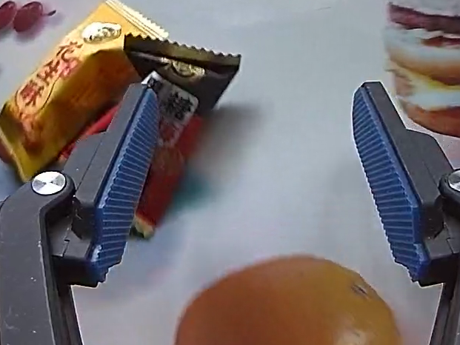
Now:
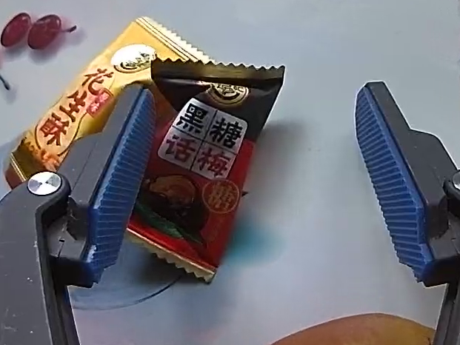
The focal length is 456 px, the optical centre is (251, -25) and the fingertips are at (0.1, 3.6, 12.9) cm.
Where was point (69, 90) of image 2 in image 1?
[45, 60]
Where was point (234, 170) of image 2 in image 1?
[181, 139]
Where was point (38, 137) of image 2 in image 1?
[17, 100]
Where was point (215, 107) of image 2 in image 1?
[172, 82]
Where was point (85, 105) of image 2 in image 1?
[58, 71]
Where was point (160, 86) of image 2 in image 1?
[131, 58]
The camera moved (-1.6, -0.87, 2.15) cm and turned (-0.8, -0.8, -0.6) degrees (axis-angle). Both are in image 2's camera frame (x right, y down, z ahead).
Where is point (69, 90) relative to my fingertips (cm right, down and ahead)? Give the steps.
Same point in image 1: (45, 60)
Lens distortion: large, but it has little effect on this depth
Corrected for the turn = (45, 60) rotated by (0.8, 0.8, 0.6) degrees = (52, 51)
Parallax in y = 51 - 90 = -39 px
Pixels from centre = 51 - (-25) = 76 px
Depth = (focal length × move down - pixels from centre × move ahead) / parallax = (456 × (-0.87) - 76 × 2.15) / (-39) = (-396.72 - 163.4) / (-39) = -560.12 / (-39) = 14.4 cm
Right of the camera ≈ -6.2 cm
Down from the camera ≈ 3.9 cm
Offset = (right, down, depth) - fingertips = (-6.2, 3.9, 14.4) - (0.1, 3.6, 12.9) = (-6.3, 0.3, 1.5) cm
Between the fingers? no
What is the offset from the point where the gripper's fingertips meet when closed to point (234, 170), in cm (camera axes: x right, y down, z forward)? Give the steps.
Same point in image 1: (181, 139)
Lens distortion: too large to triangulate
Estimated depth ≈ 11.8 cm
Right of the camera ≈ -0.5 cm
Down from the camera ≈ 5.4 cm
Offset = (right, down, depth) - fingertips = (-0.5, 5.4, 11.8) - (0.1, 3.6, 12.9) = (-0.6, 1.8, -1.1) cm
Between the fingers? maybe
